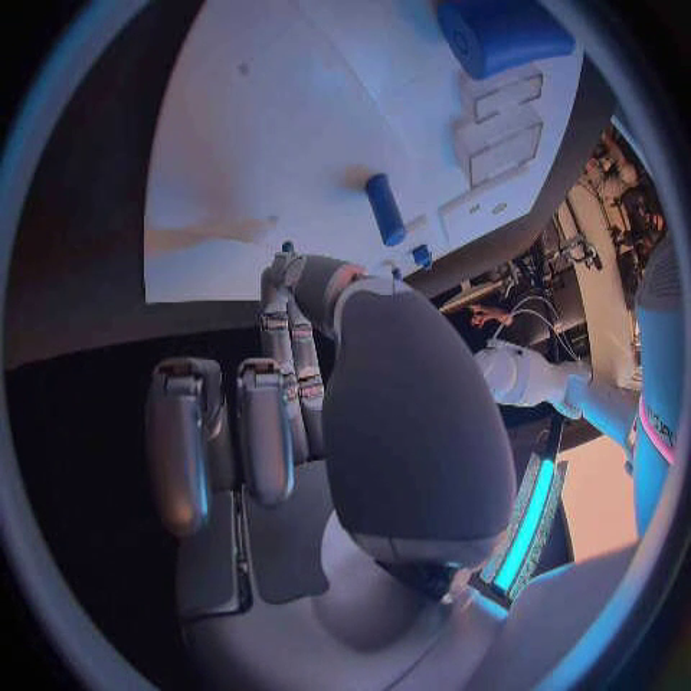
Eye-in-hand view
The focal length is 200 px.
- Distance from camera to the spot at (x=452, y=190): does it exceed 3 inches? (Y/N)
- Y.
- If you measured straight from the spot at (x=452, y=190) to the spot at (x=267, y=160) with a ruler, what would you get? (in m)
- 0.169 metres.
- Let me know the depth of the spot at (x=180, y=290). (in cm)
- 15.1 centimetres.
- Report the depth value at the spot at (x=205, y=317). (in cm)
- 24.1 centimetres.
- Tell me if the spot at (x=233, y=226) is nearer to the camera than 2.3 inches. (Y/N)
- N.
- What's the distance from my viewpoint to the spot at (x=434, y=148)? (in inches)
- 4.0 inches.
